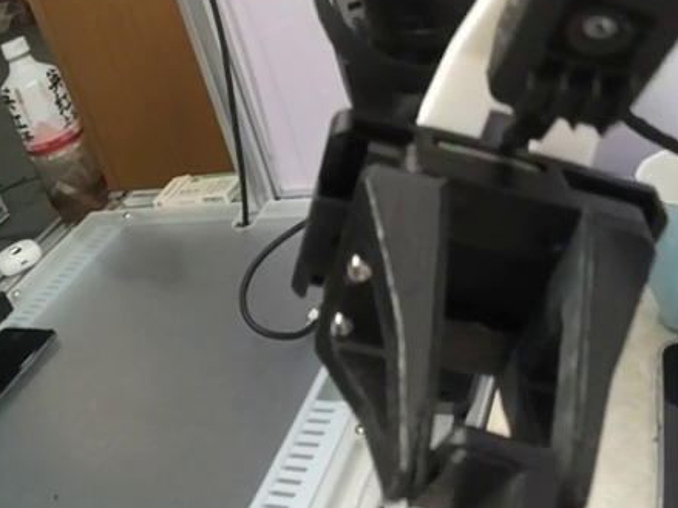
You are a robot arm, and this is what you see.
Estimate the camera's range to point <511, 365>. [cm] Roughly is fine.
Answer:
23 centimetres
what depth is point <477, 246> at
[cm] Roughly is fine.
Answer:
21 centimetres
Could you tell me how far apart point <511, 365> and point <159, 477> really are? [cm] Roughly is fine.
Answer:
36 centimetres
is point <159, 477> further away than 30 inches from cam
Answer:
Nope
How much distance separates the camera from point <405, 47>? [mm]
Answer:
270 millimetres
